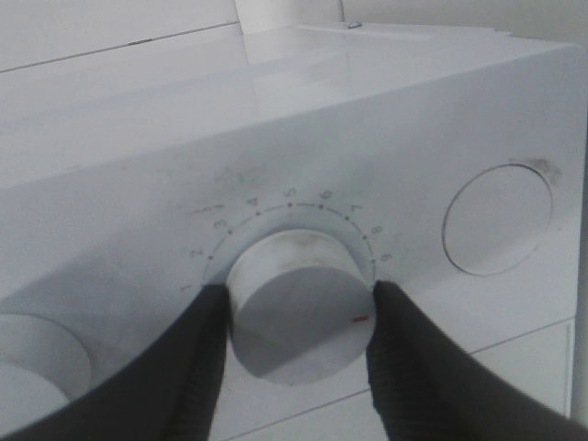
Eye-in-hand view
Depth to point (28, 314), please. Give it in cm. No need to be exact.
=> 11
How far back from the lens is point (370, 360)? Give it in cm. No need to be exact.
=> 11
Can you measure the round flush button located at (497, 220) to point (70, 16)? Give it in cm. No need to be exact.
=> 56
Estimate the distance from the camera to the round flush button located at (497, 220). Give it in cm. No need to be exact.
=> 13
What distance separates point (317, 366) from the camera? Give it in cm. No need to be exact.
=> 11
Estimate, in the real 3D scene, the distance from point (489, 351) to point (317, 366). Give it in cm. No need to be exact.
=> 7
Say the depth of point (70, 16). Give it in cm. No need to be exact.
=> 54
